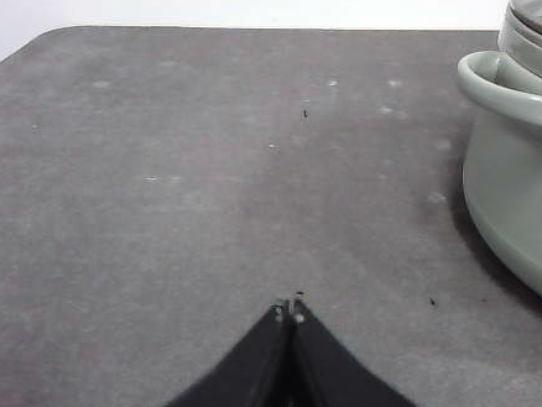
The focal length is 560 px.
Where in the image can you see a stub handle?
(521, 104)

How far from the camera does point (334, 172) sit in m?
0.42

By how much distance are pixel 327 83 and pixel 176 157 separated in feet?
0.69

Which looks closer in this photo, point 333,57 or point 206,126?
point 206,126

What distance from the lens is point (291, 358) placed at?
0.11 metres

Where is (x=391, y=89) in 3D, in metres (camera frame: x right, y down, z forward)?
(0.122, -0.115, 0.563)

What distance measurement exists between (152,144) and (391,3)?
1.424 feet

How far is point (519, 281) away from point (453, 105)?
0.25 meters

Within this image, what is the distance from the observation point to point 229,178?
418mm

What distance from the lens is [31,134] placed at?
48.3 centimetres

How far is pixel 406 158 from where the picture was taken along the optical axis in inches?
17.25

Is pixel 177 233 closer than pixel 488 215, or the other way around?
pixel 488 215

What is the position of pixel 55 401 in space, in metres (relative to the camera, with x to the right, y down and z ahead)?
(-0.096, 0.088, 0.254)

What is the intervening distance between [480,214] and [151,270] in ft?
0.63

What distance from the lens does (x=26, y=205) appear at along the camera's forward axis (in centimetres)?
38.9

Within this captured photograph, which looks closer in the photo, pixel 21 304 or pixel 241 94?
pixel 21 304

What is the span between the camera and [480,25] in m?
0.76

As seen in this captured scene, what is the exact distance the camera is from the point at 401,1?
29.16 inches
